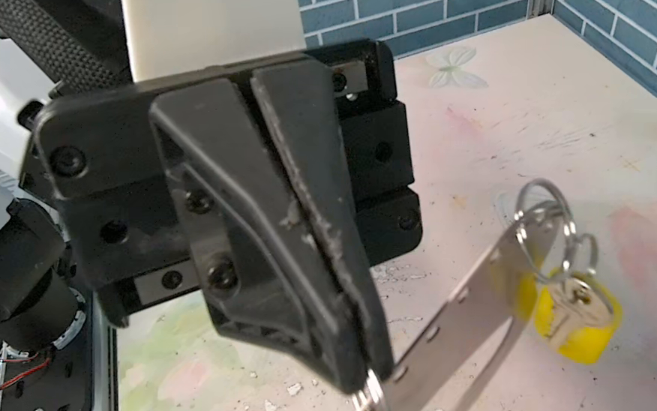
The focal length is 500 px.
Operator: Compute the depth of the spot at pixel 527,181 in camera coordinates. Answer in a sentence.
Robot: The photo places the spot at pixel 527,181 at a depth of 22.5 in.
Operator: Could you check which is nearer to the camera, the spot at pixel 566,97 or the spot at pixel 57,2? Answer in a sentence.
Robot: Between the spot at pixel 57,2 and the spot at pixel 566,97, the nearer to the camera turns out to be the spot at pixel 57,2.
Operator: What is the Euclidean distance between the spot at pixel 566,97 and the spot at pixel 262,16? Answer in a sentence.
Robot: In the real scene, the spot at pixel 566,97 and the spot at pixel 262,16 are separated by 25.0 in, point to point.
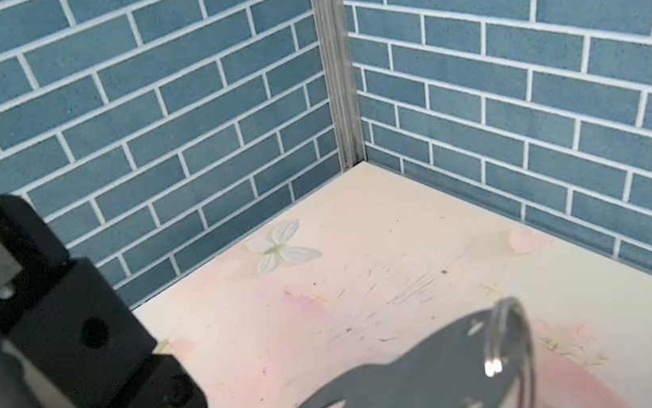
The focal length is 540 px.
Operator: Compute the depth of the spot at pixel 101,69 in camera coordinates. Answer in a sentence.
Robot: The photo places the spot at pixel 101,69 at a depth of 25.3 in.
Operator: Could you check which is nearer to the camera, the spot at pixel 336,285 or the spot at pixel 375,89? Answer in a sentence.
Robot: Between the spot at pixel 375,89 and the spot at pixel 336,285, the nearer to the camera turns out to be the spot at pixel 336,285.
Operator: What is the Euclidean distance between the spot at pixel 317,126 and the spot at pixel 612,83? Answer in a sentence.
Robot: In the real scene, the spot at pixel 317,126 and the spot at pixel 612,83 are separated by 17.2 in, point to point.
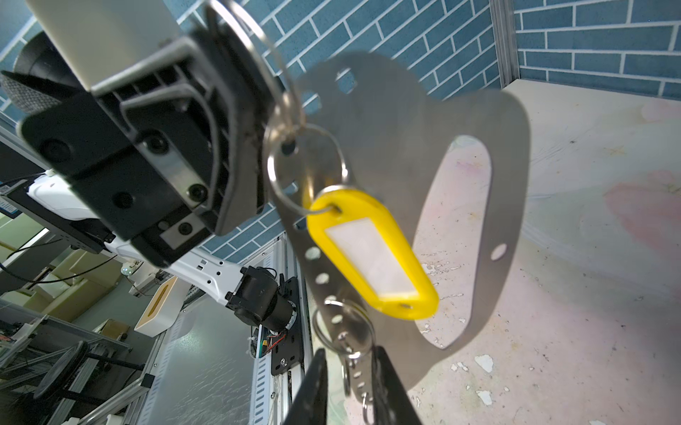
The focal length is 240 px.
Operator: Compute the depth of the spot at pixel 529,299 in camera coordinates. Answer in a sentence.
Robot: The photo places the spot at pixel 529,299 at a depth of 12.5 in.
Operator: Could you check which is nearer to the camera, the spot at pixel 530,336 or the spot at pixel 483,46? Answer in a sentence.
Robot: Between the spot at pixel 483,46 and the spot at pixel 530,336, the nearer to the camera turns out to be the spot at pixel 530,336.
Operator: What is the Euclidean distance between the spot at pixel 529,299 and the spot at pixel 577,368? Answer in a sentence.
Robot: In the real scene, the spot at pixel 529,299 and the spot at pixel 577,368 are separated by 3.2 in, point to point.
